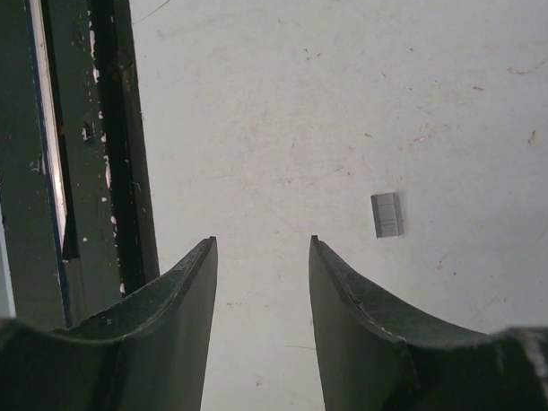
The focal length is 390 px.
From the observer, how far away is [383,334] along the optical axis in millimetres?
65

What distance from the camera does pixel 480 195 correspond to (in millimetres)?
216

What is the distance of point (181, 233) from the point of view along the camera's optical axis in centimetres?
28.0

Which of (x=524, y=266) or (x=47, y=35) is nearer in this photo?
(x=524, y=266)

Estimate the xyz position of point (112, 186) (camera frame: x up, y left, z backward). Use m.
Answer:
(0.015, 0.124, -0.294)

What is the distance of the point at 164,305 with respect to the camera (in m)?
0.084

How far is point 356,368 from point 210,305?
0.066m

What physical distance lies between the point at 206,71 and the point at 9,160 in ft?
0.641

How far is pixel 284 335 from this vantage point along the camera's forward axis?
0.855 ft

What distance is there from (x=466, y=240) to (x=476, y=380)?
0.202m

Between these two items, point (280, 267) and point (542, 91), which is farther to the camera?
point (280, 267)

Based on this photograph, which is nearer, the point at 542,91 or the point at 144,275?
the point at 542,91

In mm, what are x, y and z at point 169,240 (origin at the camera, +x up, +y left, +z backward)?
(-25, 77, -283)

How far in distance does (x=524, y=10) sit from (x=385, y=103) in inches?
3.22

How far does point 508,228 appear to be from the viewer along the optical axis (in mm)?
213

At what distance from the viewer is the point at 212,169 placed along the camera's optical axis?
267mm

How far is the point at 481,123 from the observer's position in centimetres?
21.2

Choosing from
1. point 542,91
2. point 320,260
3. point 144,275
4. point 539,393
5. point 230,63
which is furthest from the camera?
point 144,275

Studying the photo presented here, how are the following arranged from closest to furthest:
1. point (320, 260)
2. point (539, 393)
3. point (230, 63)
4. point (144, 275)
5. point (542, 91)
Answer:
point (539, 393) → point (320, 260) → point (542, 91) → point (230, 63) → point (144, 275)

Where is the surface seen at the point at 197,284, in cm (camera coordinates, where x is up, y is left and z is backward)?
(-2.1, 2.0, -10.2)

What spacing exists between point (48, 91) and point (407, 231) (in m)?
0.291

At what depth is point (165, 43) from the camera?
270 mm
